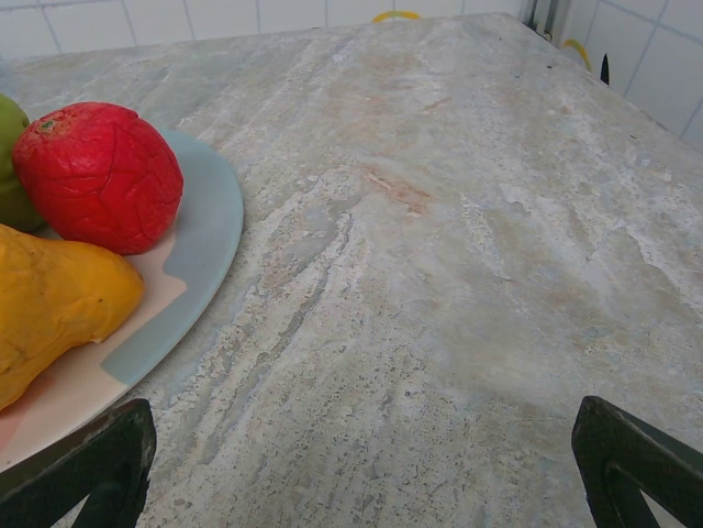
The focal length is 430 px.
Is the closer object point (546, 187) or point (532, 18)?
point (546, 187)

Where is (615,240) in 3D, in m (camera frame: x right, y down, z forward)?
(0.122, -0.011, 0.200)

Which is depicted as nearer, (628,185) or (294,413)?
(294,413)

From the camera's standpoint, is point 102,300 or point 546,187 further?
point 546,187

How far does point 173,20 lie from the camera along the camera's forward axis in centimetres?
44.1

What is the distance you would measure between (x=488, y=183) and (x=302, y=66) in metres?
0.218

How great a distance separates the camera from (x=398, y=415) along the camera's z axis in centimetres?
14.5

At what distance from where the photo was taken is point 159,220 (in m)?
0.192

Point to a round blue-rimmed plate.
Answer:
[205, 237]

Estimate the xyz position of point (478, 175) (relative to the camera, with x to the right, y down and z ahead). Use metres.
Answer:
(0.069, -0.050, 0.242)

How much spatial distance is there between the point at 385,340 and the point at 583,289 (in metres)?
0.088

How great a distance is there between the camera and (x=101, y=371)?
155 millimetres

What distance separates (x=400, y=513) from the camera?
4.86 inches

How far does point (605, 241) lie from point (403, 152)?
12.2 centimetres

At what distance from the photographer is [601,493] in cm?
8.4

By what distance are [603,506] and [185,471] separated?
0.380 feet

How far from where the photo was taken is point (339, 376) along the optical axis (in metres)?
0.156

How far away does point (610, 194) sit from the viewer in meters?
0.225
